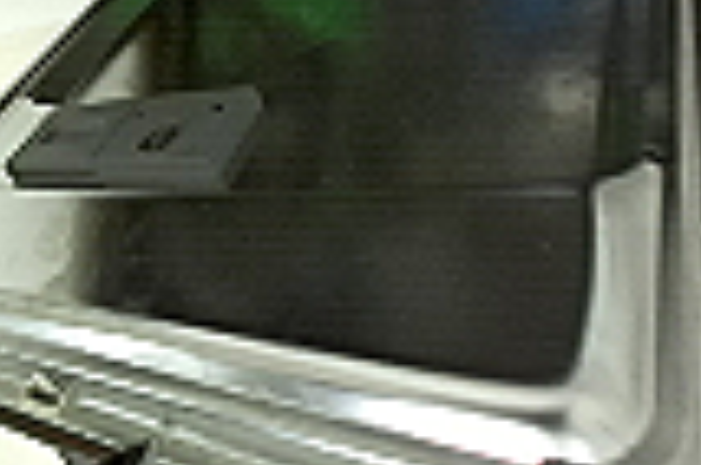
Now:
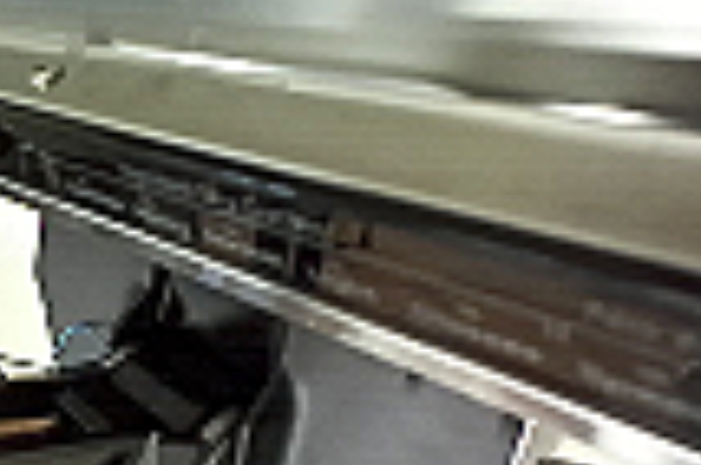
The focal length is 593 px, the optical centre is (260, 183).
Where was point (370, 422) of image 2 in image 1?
out of view
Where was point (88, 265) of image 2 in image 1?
hidden
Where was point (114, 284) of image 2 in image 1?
hidden
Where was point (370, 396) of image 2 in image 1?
out of view
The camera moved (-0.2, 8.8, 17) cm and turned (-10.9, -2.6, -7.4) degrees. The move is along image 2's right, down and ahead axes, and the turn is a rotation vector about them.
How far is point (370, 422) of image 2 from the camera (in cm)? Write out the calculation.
Match in image 1: out of view, so can't triangulate
Depth ≈ 54.8 cm
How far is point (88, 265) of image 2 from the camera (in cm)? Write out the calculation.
Match in image 1: hidden, so can't triangulate
Depth ≈ 77.3 cm
